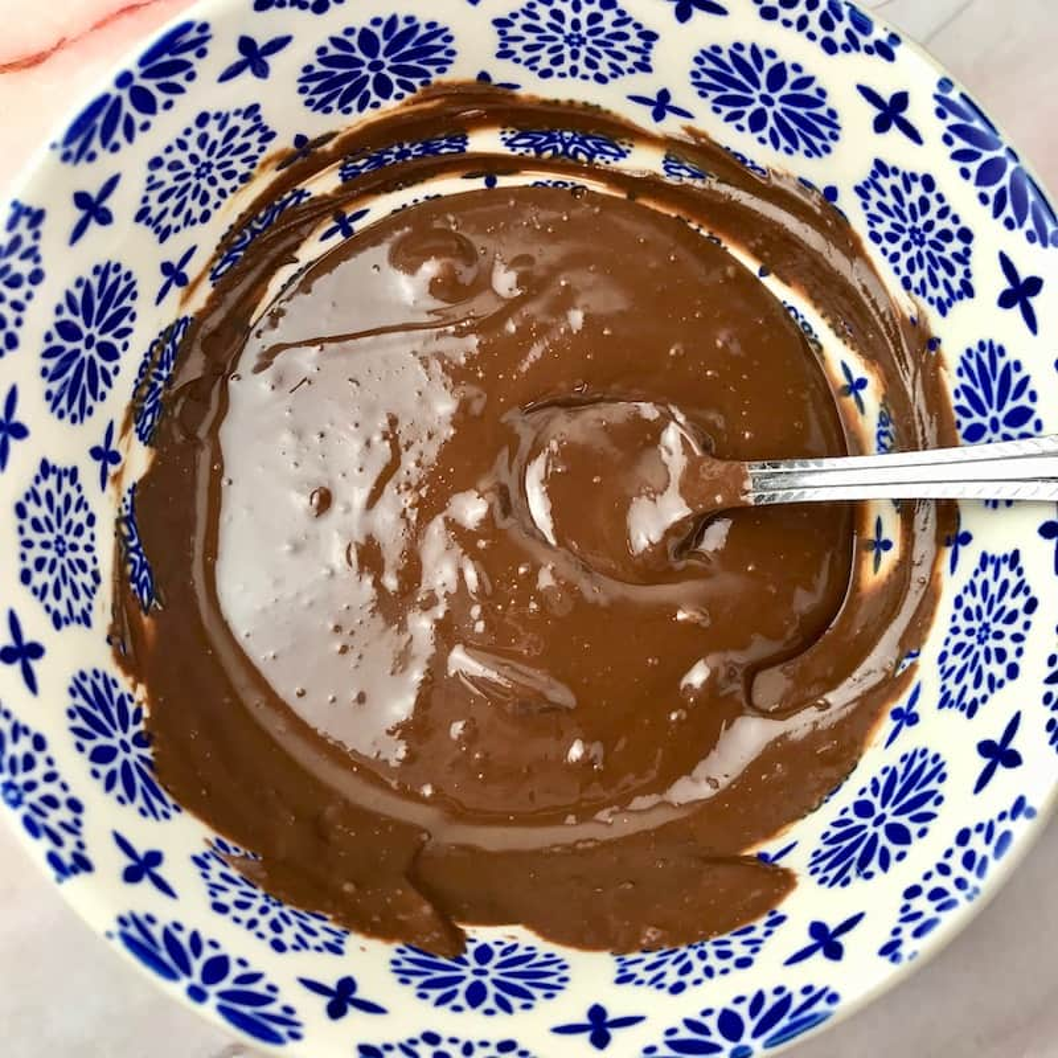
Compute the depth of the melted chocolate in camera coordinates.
The melted chocolate sits about 29.1 cm away.
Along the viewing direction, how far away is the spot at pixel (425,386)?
Looks like 29.5 cm.
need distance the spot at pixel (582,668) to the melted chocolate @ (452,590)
Best guess: 2.6 cm.
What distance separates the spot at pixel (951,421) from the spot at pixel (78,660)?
Just about 15.1 cm.
